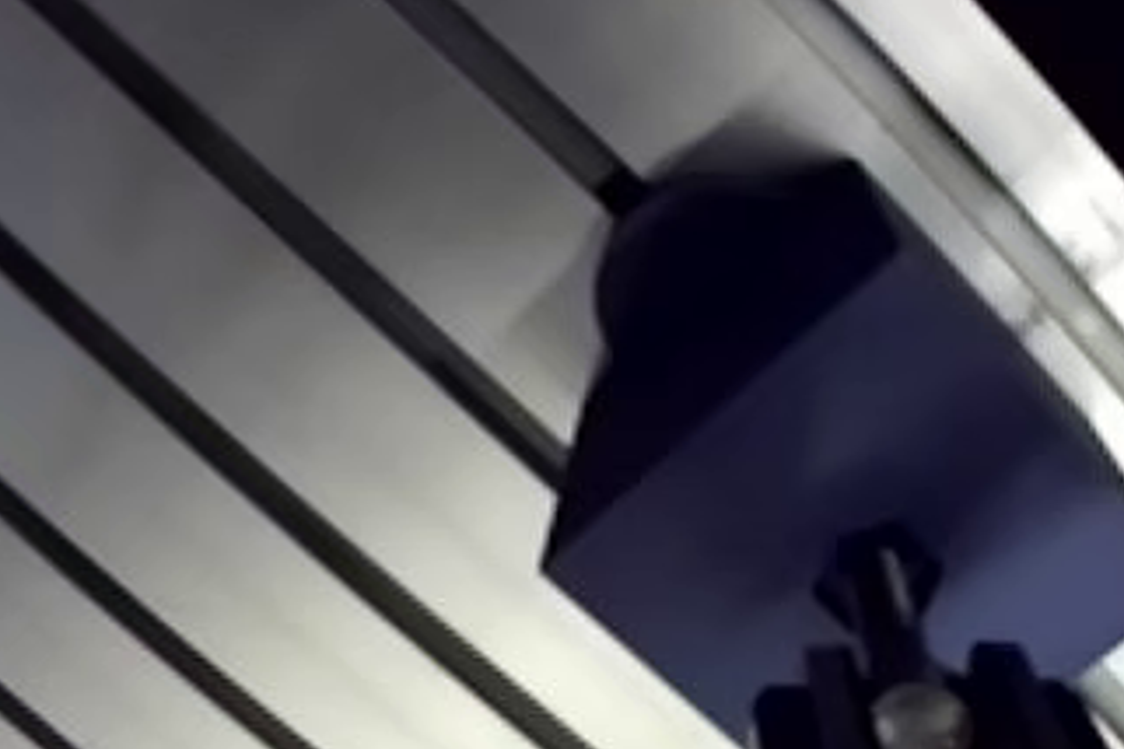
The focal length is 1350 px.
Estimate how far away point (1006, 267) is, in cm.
25.3
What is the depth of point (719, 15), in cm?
23.2
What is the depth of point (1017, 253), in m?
0.255
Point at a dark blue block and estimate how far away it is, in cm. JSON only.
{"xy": [828, 404], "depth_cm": 19.2}
